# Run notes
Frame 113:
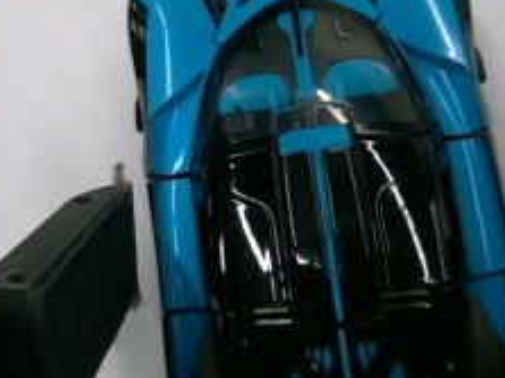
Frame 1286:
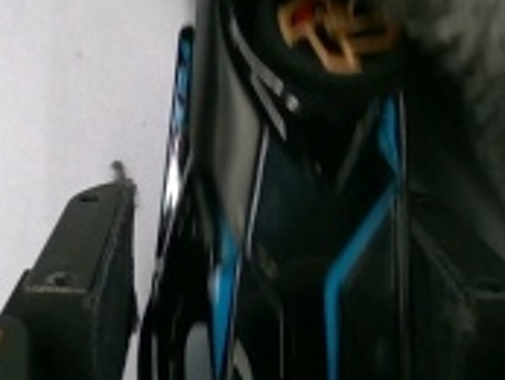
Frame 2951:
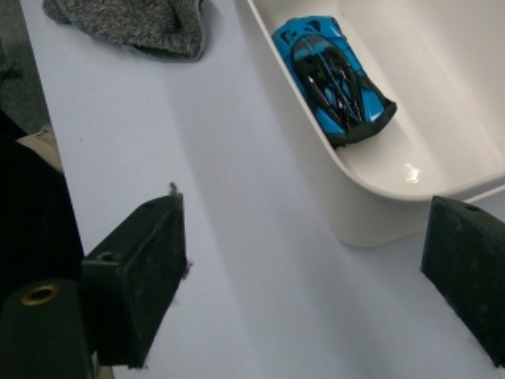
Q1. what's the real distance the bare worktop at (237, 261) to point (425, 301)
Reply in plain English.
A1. approx 14.6 centimeters

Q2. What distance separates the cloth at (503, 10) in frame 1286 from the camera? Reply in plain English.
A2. Estimated at 8.9 centimeters.

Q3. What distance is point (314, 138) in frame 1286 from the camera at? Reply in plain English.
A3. 8.0 centimeters or so.

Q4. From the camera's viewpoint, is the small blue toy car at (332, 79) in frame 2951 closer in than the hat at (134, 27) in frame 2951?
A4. Yep

